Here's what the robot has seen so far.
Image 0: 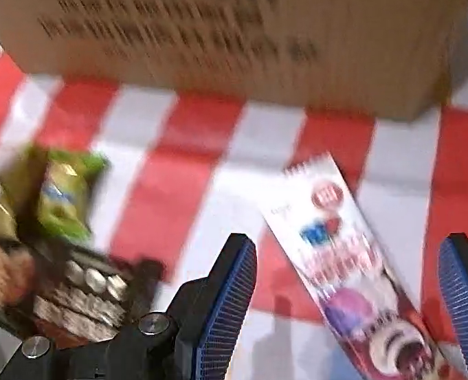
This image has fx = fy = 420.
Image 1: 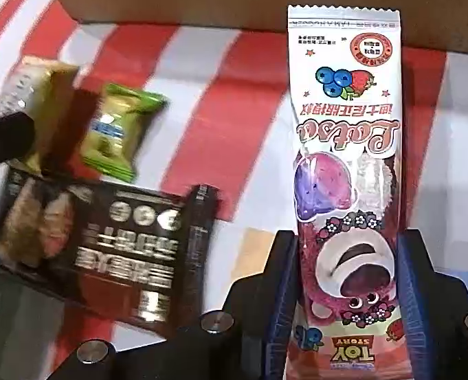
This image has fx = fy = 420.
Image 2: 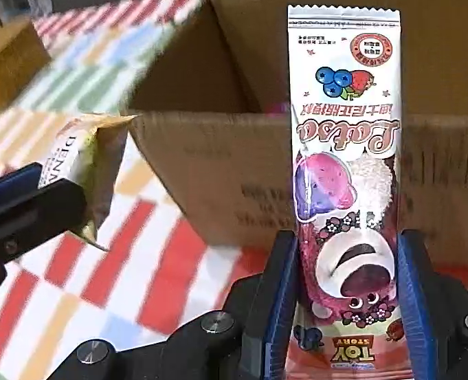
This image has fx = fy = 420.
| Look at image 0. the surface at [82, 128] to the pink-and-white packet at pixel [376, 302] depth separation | 62 millimetres. |
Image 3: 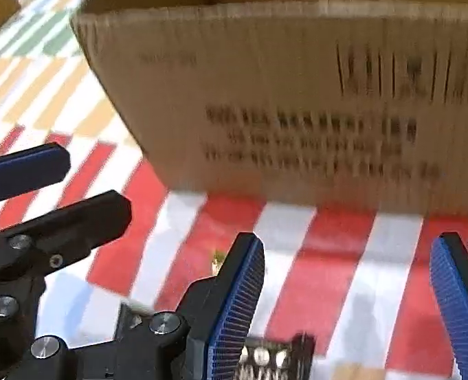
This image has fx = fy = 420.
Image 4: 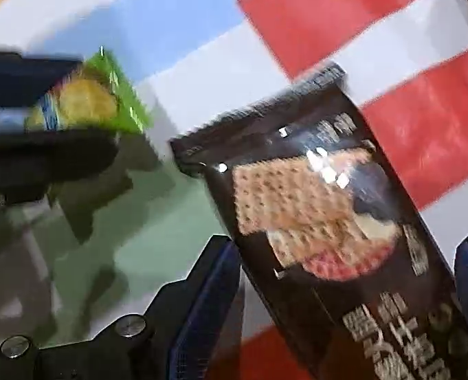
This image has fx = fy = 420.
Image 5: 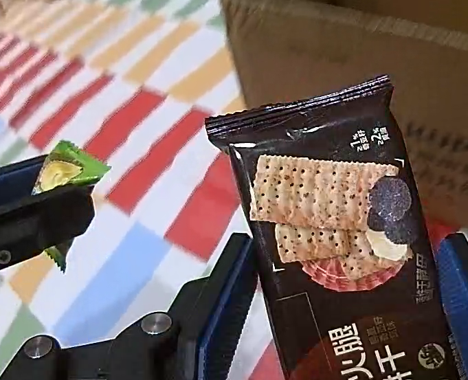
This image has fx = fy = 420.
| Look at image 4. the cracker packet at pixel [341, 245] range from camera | 120 millimetres. |
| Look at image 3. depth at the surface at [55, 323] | 274 millimetres. |
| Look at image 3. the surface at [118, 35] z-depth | 186 millimetres. |
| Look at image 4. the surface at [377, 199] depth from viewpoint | 121 millimetres. |
